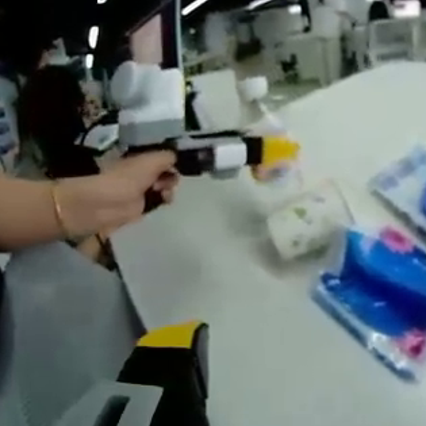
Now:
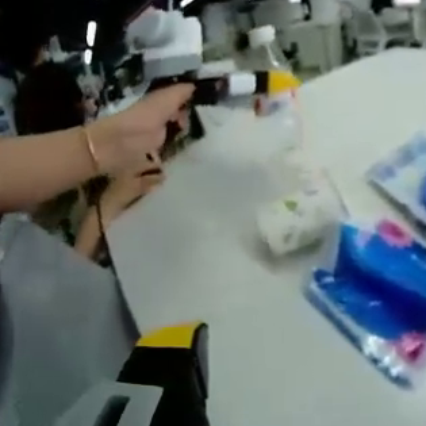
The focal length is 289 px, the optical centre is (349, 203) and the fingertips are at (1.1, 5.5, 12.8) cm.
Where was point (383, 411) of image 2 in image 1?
[383, 409]
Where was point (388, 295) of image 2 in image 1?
[392, 296]
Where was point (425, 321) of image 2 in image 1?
out of view
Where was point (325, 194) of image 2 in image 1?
[332, 202]
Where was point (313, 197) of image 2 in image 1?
[321, 205]
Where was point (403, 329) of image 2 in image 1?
[406, 327]
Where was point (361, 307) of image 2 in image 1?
[367, 308]
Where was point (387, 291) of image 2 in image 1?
[391, 292]
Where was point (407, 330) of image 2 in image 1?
[409, 328]
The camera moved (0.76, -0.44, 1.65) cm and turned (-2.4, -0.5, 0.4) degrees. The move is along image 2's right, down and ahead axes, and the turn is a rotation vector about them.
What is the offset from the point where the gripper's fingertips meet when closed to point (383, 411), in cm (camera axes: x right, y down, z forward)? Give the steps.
Match in image 1: (383, 409)
Lens distortion: too large to triangulate
Depth by eye ~ 15.9 cm
Right of the camera ~ 2.4 cm
Down from the camera ~ 14.3 cm
Offset = (right, down, depth) - fingertips = (2.4, 14.3, 15.9) - (1.1, 5.5, 12.8) = (1.3, 8.8, 3.1) cm
Between the fingers? no
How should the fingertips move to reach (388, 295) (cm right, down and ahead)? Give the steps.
Match in image 1: (392, 296)
Lens distortion: small
Corrected for the turn = (392, 296) rotated by (2.4, 0.5, -0.4) degrees = (395, 283)
Shift in y = 283 - 295 = -12 px
Pixels from centre = 283 - 203 = 80 px
Depth = (focal length * move down - pixels from centre * move ahead) / shift = (289 * (-0.44) - 80 * 1.65) / (-12) = (-127.16 - 132) / (-12) = -259.16 / (-12) = 21.6 cm
Right of the camera ~ 3.1 cm
Down from the camera ~ 7.2 cm
Offset = (right, down, depth) - fingertips = (3.1, 7.2, 21.6) - (1.1, 5.5, 12.8) = (2.0, 1.7, 8.8) cm
Between the fingers? no
